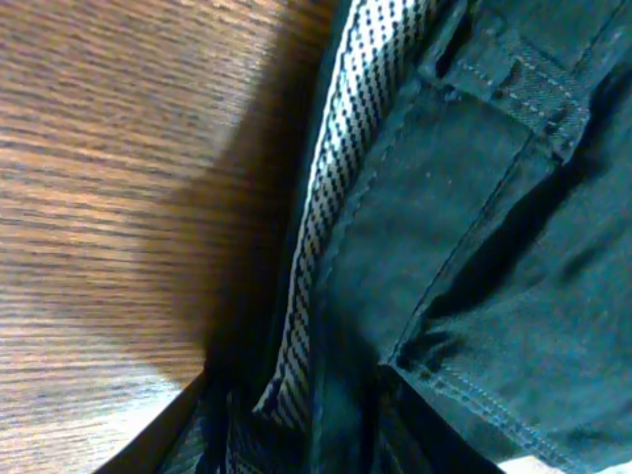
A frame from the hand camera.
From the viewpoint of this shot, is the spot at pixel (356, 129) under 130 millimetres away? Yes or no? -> yes
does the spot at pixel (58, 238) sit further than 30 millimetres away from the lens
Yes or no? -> yes
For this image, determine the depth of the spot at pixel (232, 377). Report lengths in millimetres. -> 91
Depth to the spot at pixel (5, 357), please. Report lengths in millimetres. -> 69
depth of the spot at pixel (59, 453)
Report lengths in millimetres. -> 84
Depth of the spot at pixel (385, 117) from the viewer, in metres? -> 0.081
